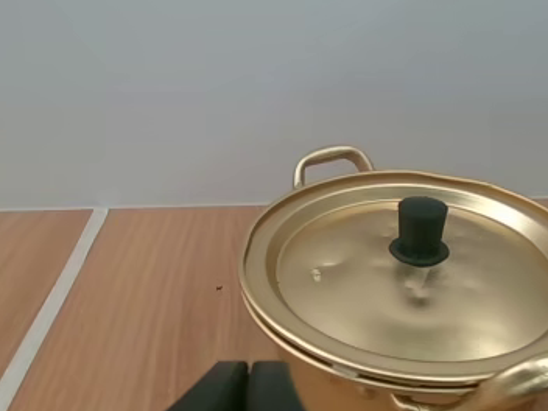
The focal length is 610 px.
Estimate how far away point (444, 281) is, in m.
0.268
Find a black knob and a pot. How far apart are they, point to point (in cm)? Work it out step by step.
Black knob: pixel (421, 246), depth ~ 27.7 cm
Pot: pixel (424, 301), depth ~ 25.9 cm
Offset in the image plane ~ 2.3 cm
Depth offset = 27.7 - 25.9 = 1.8 cm
Total distance = sqrt(offset in the image plane**2 + depth offset**2) = sqrt(2.3**2 + 1.8**2) = 2.9 cm
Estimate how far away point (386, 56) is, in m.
0.440
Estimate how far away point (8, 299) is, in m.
0.386
